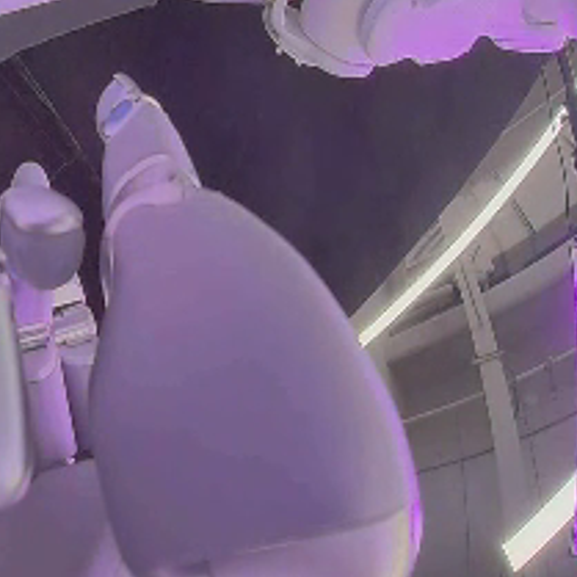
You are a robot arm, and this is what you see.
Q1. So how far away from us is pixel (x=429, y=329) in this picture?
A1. 2869 millimetres

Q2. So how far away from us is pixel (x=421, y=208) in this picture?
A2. 1356 millimetres

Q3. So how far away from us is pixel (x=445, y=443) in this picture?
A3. 2798 millimetres

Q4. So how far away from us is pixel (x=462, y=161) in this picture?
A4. 1350 millimetres

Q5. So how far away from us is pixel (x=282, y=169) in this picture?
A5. 1129 millimetres

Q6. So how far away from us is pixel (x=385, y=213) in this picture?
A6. 1312 millimetres

